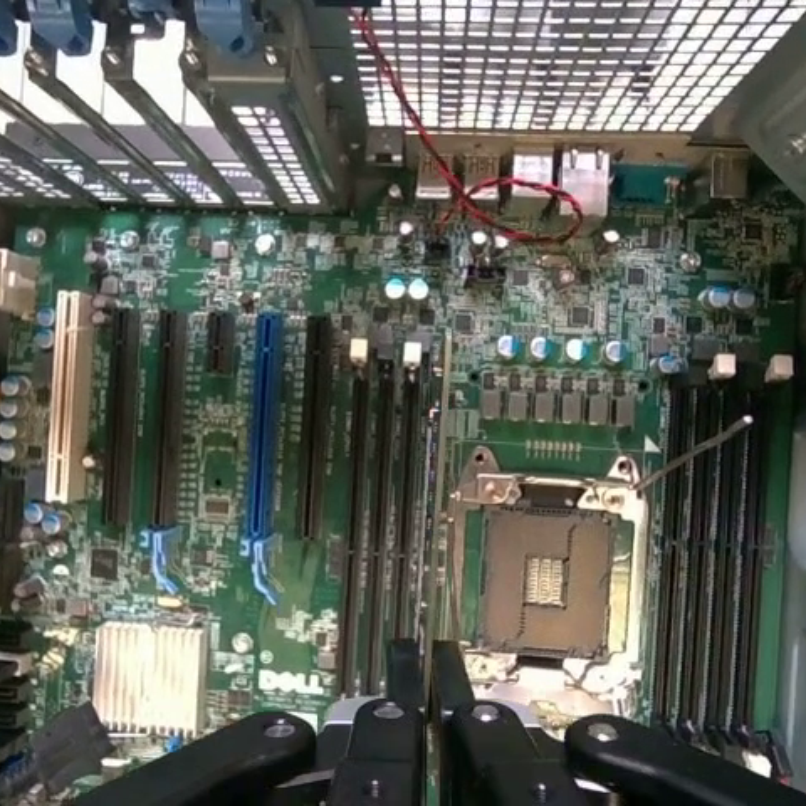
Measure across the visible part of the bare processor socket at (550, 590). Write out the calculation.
Actual size ≈ 7.3 cm
Endpoints: (459, 587), (645, 595)
Apparent size = sqrt((645 - 459)^2 + (595 - 587)^2) = 186 px
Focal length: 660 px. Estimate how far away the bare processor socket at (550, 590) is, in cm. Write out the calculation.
Depth = focal length * actual size / apparent size = 660 * 7.3 / 186 = 25.9 cm
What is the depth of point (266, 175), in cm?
23.2
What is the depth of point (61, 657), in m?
0.281
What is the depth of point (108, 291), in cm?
27.9
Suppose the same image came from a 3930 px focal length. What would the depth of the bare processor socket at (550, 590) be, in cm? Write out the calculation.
Depth = focal length * actual size / apparent size = 3930 * 7.3 / 186 = 154.2 cm
